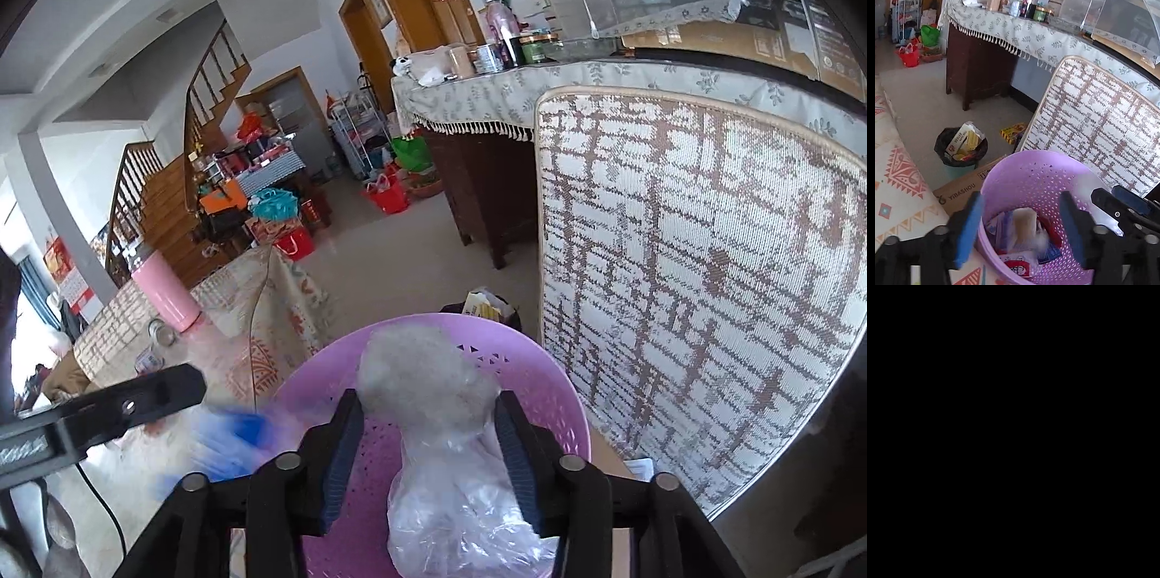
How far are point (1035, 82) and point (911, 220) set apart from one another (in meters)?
1.533

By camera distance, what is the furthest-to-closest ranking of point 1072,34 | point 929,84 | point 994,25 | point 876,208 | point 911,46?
point 911,46, point 929,84, point 994,25, point 1072,34, point 876,208

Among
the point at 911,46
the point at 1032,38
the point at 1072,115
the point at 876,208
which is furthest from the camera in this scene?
the point at 911,46

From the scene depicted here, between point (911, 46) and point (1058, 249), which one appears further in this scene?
point (911, 46)

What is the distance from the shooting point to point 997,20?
84.7 cm

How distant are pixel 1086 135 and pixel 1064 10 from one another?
2.426 feet

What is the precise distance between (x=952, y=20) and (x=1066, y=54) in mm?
1018

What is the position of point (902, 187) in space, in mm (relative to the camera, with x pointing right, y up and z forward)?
(-157, -59, 200)

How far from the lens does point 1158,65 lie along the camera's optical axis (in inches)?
19.19

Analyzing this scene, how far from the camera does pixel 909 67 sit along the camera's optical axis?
194.5 cm

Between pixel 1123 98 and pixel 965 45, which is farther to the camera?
pixel 965 45

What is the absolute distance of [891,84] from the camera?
162.0 centimetres

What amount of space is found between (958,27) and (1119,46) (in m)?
1.104

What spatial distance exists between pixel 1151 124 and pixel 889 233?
1.752 feet

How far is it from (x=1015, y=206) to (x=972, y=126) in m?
0.608

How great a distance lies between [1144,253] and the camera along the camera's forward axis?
0.054 meters

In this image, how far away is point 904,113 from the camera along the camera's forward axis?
134.2cm

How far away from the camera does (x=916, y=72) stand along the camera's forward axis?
187.3 centimetres

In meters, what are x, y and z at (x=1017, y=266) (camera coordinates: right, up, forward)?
(-0.002, -0.252, 0.302)

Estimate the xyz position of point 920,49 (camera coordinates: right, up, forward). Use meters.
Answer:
(-1.418, 1.375, 2.083)

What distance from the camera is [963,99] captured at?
4.846 feet

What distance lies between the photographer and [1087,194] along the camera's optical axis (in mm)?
290

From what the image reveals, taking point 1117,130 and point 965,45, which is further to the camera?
point 965,45
